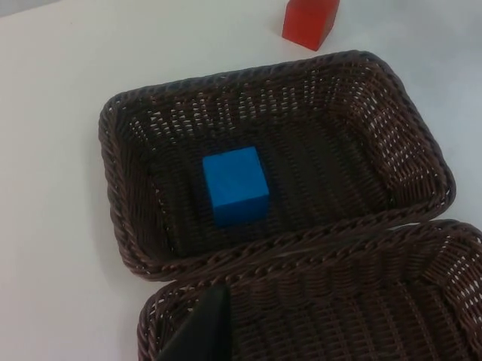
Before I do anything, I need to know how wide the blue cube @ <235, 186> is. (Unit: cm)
About 5.1 cm

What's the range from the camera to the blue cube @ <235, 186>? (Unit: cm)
About 39.4 cm

